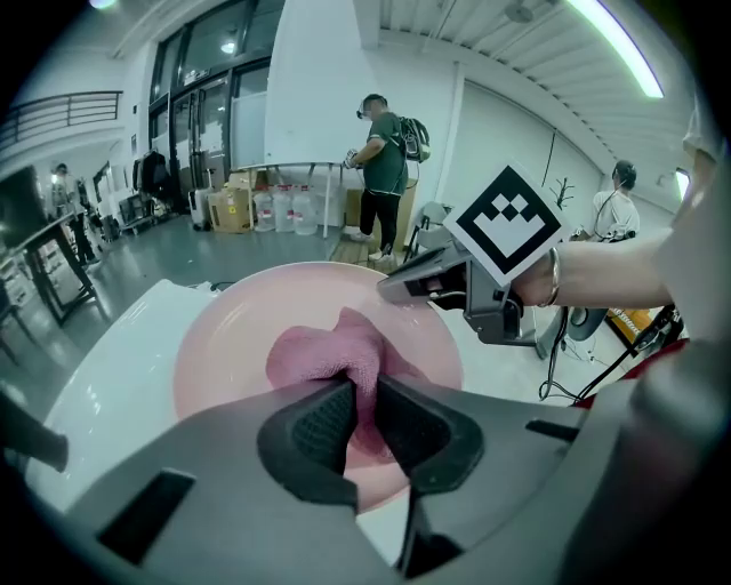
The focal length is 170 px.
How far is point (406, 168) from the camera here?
142.8cm

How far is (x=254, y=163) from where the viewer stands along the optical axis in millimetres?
2054

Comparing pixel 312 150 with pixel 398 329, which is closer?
pixel 398 329

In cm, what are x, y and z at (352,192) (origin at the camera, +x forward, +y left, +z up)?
(204.7, 16.0, 125.4)

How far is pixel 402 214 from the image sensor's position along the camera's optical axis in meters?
2.27

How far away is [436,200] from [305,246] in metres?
1.88

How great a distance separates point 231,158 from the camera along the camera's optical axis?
196.6 centimetres

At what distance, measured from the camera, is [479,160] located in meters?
1.88

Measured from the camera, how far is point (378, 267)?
1754 mm

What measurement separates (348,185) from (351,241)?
30.51 inches

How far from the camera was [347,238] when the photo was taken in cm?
206.3

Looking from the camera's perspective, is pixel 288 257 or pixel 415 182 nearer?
pixel 288 257

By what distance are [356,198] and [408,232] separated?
2.977ft

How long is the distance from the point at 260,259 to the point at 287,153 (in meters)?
1.61

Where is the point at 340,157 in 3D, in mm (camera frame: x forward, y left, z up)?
(1838, 297, 1656)

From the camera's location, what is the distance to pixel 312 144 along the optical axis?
5.696ft

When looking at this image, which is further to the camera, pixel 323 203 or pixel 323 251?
pixel 323 203
